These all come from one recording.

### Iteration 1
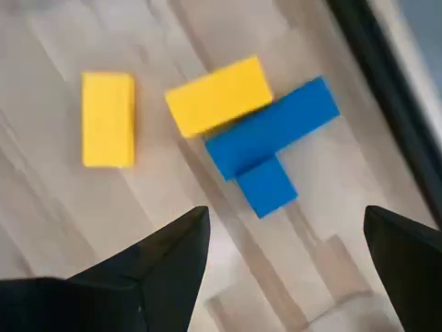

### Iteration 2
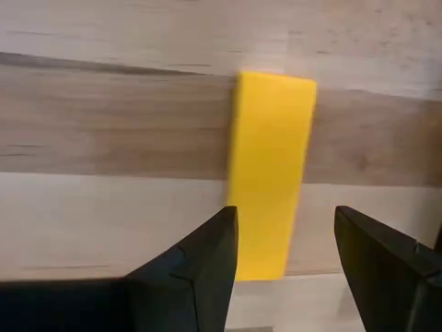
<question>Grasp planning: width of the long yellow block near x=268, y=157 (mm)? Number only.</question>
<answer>33</answer>
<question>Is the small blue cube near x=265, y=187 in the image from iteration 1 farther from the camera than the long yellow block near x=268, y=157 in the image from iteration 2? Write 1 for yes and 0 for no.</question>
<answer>1</answer>
